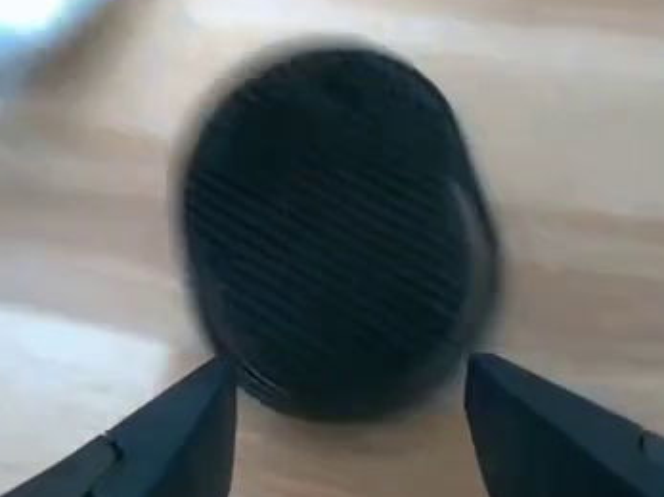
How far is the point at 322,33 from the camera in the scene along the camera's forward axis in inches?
7.19

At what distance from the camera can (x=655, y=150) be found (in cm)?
16.7

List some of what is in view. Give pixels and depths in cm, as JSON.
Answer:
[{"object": "dark round disc", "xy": [337, 230], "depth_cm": 16.2}]

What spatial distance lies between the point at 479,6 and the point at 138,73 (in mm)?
101

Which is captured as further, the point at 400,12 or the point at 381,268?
the point at 400,12

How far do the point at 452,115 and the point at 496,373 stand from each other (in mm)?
90

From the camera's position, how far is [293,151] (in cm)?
16.7

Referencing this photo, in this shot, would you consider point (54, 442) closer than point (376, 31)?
Yes

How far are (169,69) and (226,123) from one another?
3.1cm

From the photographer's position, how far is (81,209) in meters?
0.173

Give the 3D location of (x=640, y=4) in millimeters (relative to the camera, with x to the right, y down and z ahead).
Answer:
(85, -68, 178)

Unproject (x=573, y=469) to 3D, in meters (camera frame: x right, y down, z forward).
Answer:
(0.028, 0.026, 0.073)

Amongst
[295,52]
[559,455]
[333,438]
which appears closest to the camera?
[559,455]

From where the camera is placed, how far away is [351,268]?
15.9cm

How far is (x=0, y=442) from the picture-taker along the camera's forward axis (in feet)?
0.516

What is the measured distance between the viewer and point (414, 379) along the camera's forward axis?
151mm

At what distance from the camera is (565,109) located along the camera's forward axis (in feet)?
0.562

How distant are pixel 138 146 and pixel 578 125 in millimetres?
122
